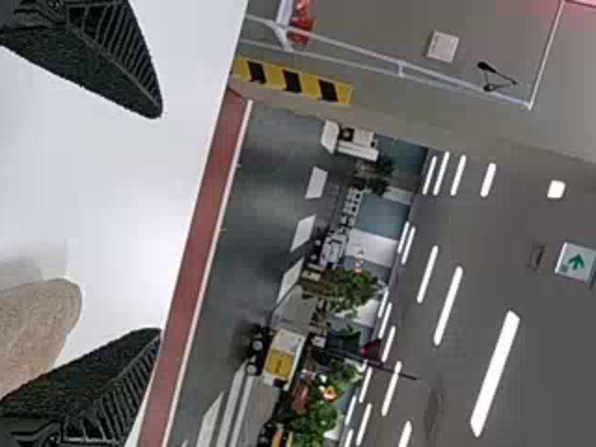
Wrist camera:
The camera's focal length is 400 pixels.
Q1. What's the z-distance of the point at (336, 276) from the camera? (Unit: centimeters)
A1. 940.2 cm

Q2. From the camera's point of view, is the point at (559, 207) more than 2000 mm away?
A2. Yes

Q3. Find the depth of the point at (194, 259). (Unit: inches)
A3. 114.3 in

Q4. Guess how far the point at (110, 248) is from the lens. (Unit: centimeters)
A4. 41.0 cm

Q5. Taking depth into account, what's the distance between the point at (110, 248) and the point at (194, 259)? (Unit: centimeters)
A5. 256.1 cm

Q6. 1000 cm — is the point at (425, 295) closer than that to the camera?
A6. Yes

